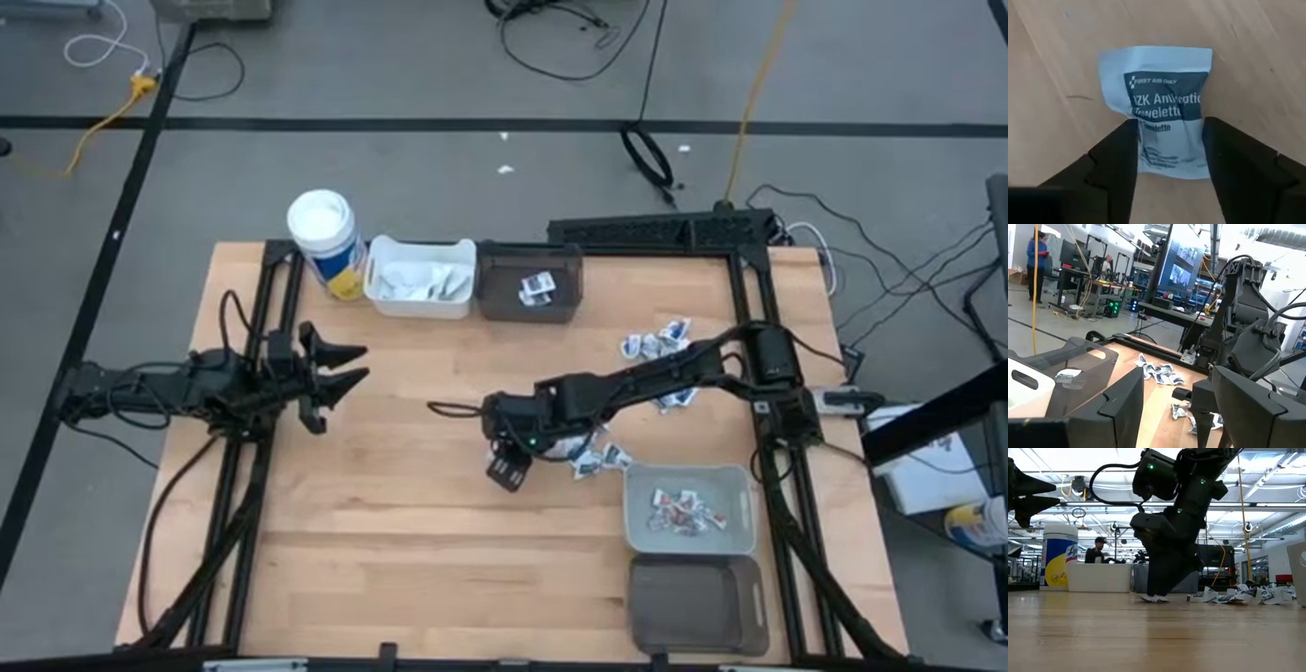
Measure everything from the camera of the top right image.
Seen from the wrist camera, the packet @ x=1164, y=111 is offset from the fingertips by 0.2 cm left.
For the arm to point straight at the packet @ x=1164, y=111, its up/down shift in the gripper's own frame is 0.7 cm up.
